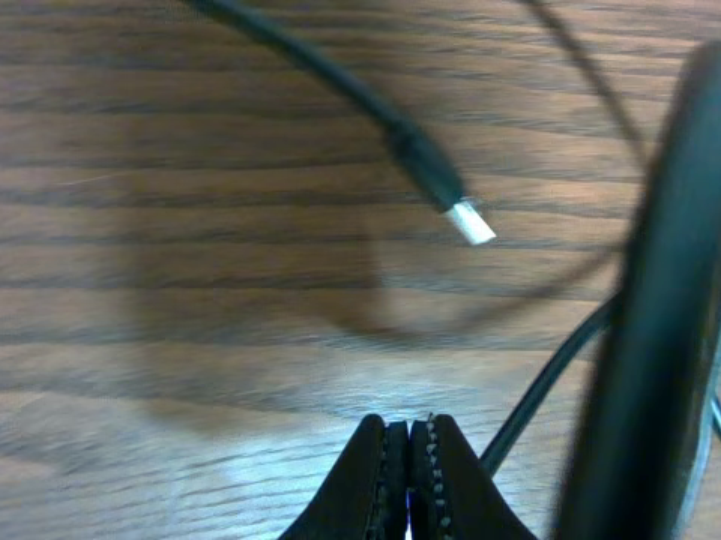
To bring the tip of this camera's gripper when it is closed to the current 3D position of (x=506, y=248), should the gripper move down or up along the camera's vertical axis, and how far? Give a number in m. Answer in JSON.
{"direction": "up", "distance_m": 0.040}

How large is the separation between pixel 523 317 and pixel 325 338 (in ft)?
0.18

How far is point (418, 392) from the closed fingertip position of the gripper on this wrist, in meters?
0.04

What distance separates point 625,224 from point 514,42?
0.194 ft

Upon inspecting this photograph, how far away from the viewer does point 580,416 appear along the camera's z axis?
0.14m

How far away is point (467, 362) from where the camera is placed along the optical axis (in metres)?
0.13

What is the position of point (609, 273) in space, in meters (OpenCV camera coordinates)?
(0.071, 0.001, 0.133)

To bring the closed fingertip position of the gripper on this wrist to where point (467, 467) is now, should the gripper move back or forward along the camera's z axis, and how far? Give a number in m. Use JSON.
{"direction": "back", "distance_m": 0.025}

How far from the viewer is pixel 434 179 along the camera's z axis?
12.6 centimetres

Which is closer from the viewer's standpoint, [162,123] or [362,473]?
[362,473]

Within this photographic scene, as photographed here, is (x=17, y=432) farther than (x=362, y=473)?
Yes

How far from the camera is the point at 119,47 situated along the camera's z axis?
116 mm

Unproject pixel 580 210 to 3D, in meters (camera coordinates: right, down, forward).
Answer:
(0.062, -0.017, 0.131)

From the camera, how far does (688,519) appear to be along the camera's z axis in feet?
0.47

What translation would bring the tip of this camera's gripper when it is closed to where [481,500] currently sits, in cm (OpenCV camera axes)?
(0.7, -0.4, -3.4)

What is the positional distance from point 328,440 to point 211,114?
0.09m

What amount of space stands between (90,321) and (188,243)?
1.14 inches

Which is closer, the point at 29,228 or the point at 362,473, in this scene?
the point at 362,473

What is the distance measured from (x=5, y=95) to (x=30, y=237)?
1.24 inches

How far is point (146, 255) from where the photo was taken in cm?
12.1

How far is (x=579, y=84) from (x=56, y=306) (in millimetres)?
143

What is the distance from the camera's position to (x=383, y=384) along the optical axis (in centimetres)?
12.9

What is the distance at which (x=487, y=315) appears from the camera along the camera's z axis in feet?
0.43

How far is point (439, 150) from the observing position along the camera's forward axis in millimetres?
125

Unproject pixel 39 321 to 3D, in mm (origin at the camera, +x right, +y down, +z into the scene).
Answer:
(-73, 12, 120)
